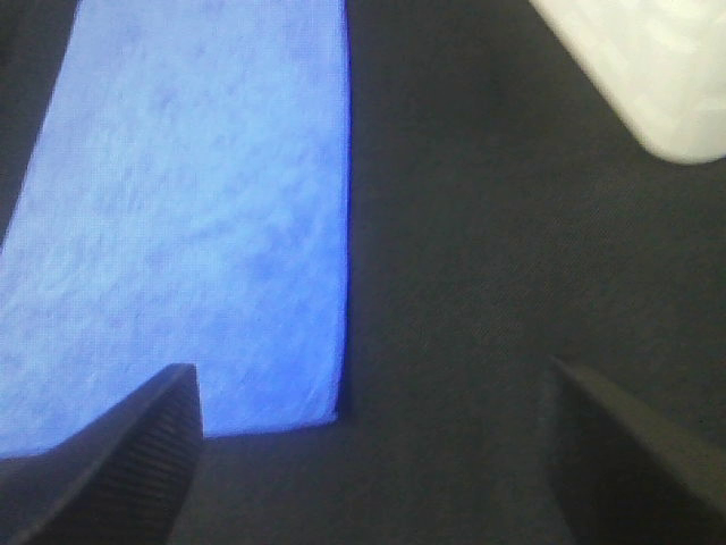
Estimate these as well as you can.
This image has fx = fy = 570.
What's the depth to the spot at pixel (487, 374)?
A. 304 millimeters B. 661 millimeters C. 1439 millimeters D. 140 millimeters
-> A
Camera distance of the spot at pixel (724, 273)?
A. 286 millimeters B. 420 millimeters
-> A
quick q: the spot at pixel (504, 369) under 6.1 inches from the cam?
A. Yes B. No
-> B
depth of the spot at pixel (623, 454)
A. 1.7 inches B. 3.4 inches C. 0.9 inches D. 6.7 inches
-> B
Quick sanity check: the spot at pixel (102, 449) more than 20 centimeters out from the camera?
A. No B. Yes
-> A
